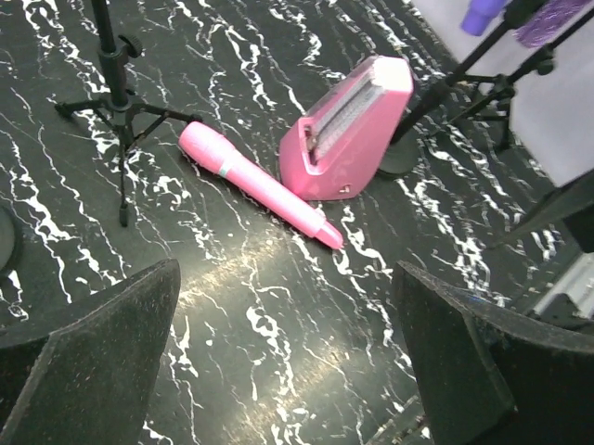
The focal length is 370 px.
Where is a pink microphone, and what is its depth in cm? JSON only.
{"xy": [205, 146], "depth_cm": 42.4}
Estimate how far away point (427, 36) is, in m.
0.664
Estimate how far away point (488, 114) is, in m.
0.602
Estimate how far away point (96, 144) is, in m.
0.429
